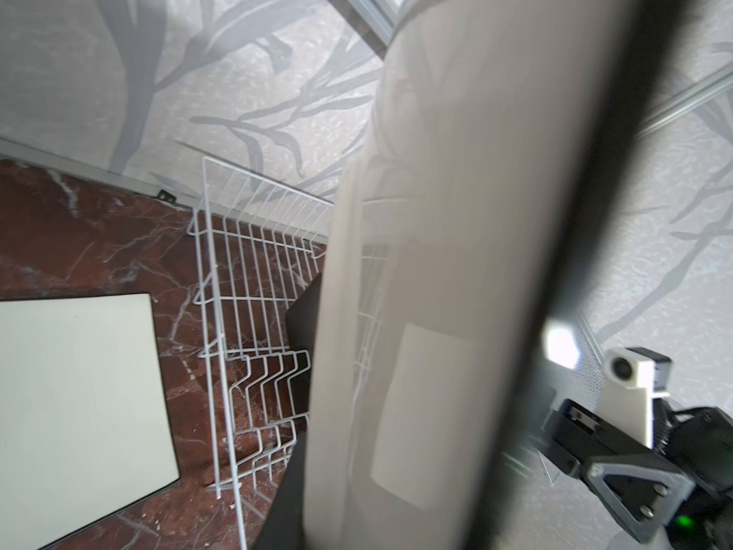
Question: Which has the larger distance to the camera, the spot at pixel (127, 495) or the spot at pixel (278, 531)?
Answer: The spot at pixel (127, 495).

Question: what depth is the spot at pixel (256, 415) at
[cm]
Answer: 44.8 cm.

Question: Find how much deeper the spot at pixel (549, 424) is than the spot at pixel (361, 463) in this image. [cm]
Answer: 32.7 cm.

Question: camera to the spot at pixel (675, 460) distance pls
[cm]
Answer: 34.3 cm.

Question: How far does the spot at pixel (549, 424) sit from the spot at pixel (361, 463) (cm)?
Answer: 41.5 cm.

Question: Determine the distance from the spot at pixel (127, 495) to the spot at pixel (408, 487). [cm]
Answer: 33.6 cm.

